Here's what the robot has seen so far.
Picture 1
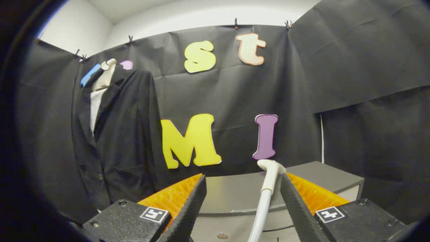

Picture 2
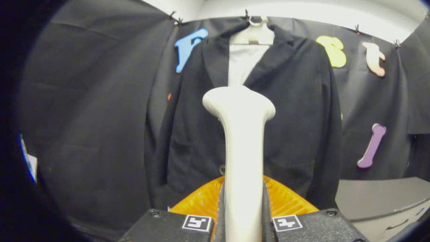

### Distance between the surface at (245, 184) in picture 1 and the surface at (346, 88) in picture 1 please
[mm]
roughly 633 mm

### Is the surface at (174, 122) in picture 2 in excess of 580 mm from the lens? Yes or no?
no

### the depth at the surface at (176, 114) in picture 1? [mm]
roughly 813 mm

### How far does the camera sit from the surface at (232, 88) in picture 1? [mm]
roughly 780 mm

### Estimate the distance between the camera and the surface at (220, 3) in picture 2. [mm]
roughly 1249 mm

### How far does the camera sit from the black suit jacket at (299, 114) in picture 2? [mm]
roughly 285 mm

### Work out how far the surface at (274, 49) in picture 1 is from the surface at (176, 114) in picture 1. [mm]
roughly 706 mm

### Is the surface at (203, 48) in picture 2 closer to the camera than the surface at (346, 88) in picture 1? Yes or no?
yes

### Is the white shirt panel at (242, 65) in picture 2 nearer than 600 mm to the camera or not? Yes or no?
yes

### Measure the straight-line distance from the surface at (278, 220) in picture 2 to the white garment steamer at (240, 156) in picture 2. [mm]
roughly 68 mm

